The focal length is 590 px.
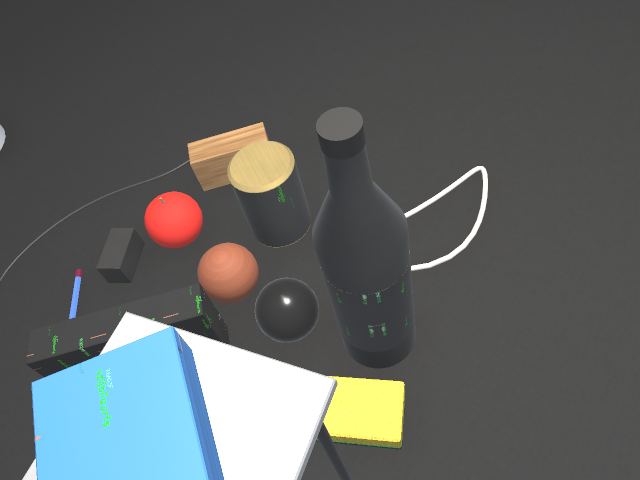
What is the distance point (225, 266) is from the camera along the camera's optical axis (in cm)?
61.7

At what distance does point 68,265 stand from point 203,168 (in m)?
0.21

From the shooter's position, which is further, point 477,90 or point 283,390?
point 477,90

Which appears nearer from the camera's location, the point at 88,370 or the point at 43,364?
the point at 88,370

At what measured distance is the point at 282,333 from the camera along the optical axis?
0.58 metres

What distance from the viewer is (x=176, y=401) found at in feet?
0.82

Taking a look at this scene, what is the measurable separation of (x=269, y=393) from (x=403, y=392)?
0.987 ft

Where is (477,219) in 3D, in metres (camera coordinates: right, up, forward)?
(0.179, 0.023, 0.670)

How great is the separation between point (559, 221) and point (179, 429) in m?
0.54

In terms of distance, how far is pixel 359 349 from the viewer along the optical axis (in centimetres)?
56.6

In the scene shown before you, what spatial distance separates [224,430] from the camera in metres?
0.27

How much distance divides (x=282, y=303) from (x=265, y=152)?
0.17 metres

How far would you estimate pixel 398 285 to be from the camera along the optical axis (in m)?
0.48

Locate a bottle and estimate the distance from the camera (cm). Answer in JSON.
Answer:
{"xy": [363, 248], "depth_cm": 43.2}

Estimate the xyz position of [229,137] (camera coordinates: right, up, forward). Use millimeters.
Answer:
(-114, 129, 742)

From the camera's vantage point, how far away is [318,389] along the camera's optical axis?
0.892 ft

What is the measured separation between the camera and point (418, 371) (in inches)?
22.99
